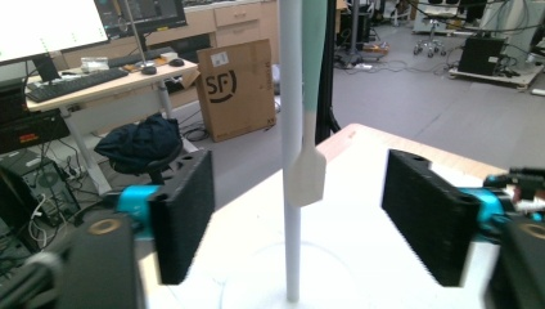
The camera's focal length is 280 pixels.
Is the spot at pixel (x=472, y=18) more remote from the camera than the spot at pixel (x=89, y=53)? Yes or no?
Yes
Who's closer to the camera, the spot at pixel (x=79, y=171) or the spot at pixel (x=458, y=84)?
The spot at pixel (x=79, y=171)
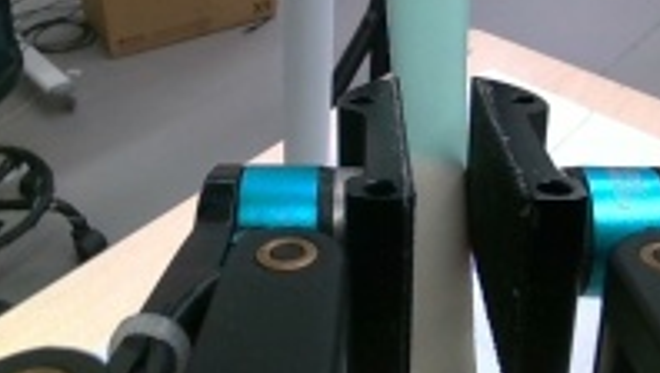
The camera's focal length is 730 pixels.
Is the spot at pixel (x=255, y=281) more remote from the camera than the spot at pixel (x=648, y=61)? Yes or no?
No
Who's closer to the camera, the spot at pixel (x=1, y=131) or the spot at pixel (x=301, y=184)?
The spot at pixel (x=301, y=184)
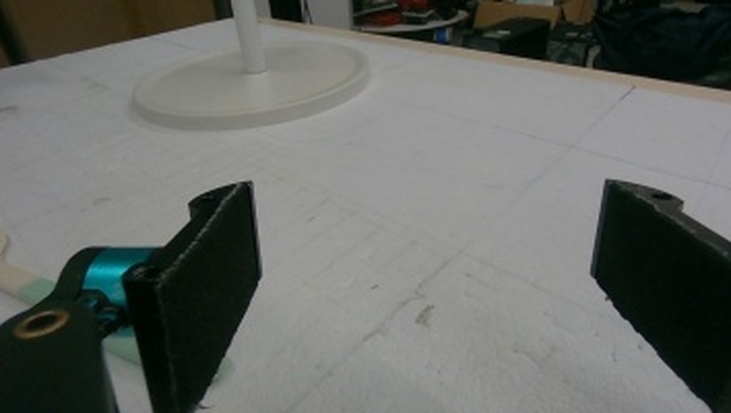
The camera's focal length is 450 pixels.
Is the spot at pixel (x=370, y=11) more remote from the camera than the spot at pixel (x=612, y=250)? Yes or no?
Yes
Who's closer to the camera, the spot at pixel (x=221, y=25) or the spot at pixel (x=721, y=199)?
The spot at pixel (x=721, y=199)
